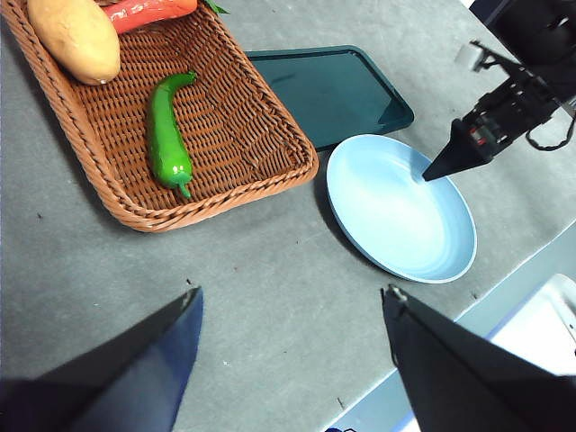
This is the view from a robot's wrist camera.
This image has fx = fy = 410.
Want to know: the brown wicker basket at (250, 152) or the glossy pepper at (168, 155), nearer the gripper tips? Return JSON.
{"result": "glossy pepper"}
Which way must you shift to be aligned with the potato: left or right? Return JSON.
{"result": "left"}
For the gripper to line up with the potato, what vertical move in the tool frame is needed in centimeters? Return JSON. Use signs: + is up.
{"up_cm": 9.8}
